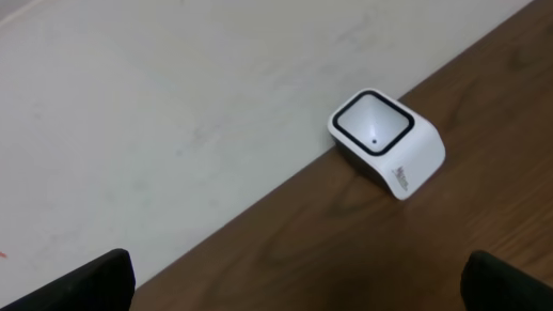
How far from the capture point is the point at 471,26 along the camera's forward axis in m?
0.523

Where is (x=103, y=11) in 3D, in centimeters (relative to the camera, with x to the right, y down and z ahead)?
(-17.3, -14.4, 35.0)

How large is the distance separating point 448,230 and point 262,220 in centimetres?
24.8

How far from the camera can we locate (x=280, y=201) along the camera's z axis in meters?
0.509

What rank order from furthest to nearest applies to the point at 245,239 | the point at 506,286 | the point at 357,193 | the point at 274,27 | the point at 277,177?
1. the point at 277,177
2. the point at 245,239
3. the point at 357,193
4. the point at 274,27
5. the point at 506,286

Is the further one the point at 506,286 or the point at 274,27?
the point at 274,27

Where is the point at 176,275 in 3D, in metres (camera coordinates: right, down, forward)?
(-0.142, 0.171, 0.507)

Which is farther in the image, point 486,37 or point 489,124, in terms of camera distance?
point 486,37

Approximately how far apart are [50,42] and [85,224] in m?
0.226

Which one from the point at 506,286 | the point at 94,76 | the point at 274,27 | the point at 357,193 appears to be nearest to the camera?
the point at 506,286

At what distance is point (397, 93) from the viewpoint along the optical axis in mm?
534

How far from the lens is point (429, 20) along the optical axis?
49.1 cm

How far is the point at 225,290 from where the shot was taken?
44.8 cm

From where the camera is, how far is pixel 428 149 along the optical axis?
398 millimetres

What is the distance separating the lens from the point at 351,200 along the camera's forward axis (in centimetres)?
44.9

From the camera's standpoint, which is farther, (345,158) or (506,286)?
(345,158)

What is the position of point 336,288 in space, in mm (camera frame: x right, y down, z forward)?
(66, 145, 380)

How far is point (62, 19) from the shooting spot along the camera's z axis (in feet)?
1.128

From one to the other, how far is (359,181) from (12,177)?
41.0 cm

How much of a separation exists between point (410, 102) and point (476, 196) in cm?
19.6

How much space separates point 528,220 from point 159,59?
421mm

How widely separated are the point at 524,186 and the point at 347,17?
28.7 centimetres

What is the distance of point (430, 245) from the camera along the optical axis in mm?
361
